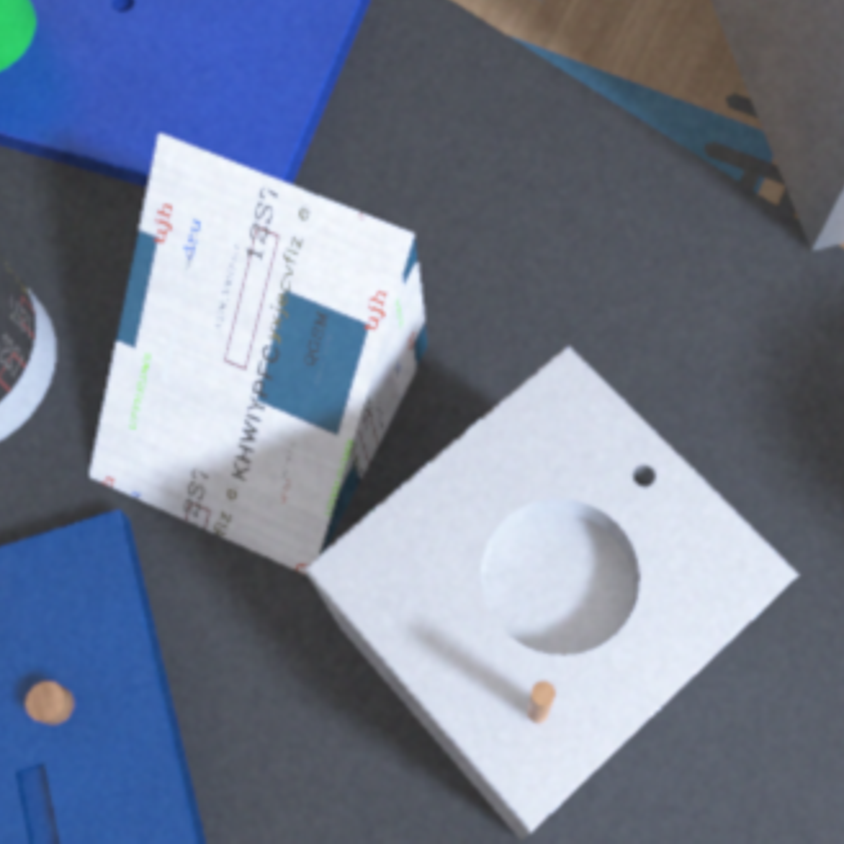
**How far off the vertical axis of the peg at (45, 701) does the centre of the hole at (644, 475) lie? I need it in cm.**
Approx. 13 centimetres.

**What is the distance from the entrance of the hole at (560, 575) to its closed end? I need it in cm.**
Approx. 1 centimetre.

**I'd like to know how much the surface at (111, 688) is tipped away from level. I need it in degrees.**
Approx. 0°.

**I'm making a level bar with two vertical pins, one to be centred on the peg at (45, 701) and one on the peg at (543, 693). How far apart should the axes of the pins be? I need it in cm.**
Approx. 11 centimetres.

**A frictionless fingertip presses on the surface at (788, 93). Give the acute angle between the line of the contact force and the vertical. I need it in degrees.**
Approx. 90°.

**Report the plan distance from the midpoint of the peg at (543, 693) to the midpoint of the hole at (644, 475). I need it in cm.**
Approx. 5 centimetres.

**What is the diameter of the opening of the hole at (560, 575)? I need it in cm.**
Approx. 3 centimetres.

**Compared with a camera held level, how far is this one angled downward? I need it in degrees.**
Approx. 70°.

